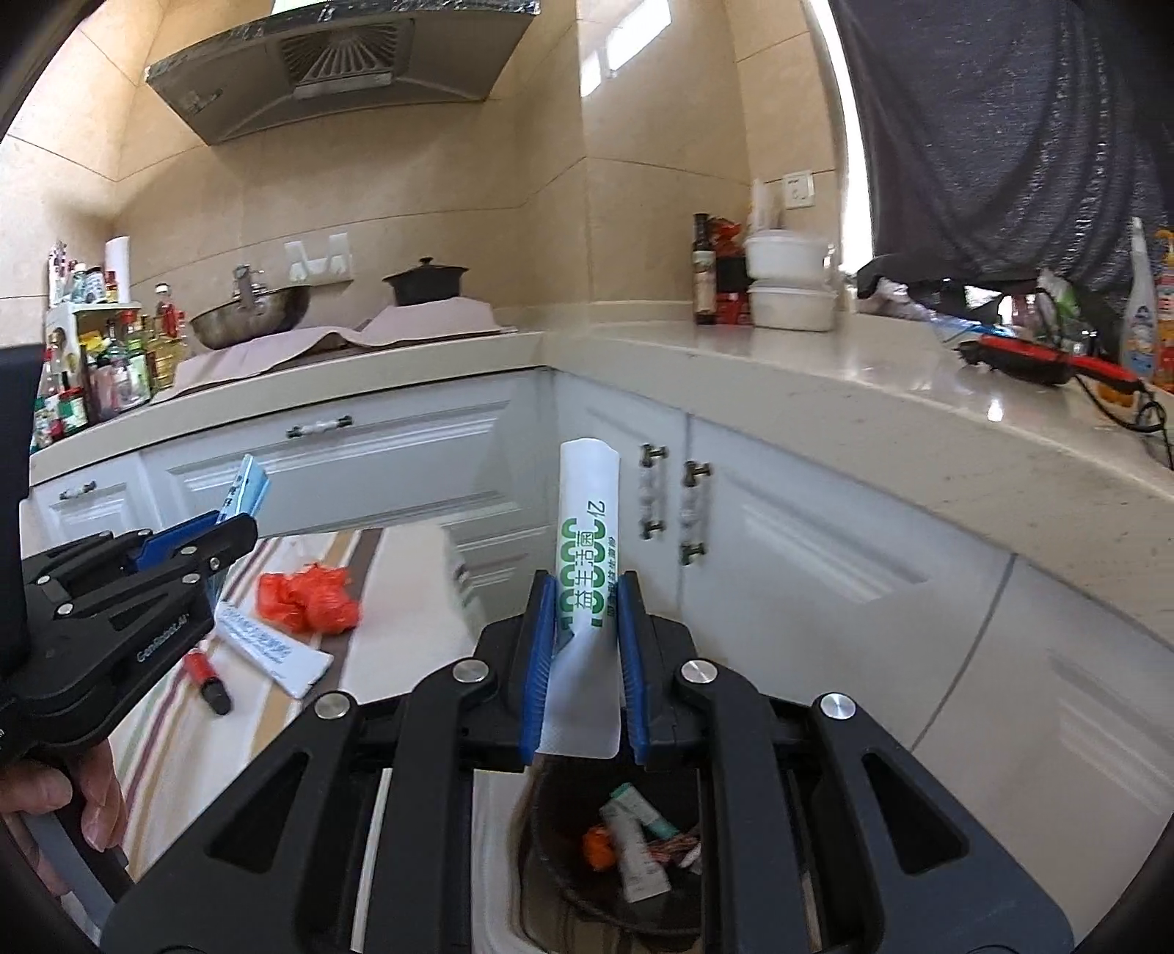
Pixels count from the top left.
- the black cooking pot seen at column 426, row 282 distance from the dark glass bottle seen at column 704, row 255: 58.6 centimetres
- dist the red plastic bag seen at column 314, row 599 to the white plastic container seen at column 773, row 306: 83.8 centimetres
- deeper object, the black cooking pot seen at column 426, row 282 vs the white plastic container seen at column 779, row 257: the black cooking pot
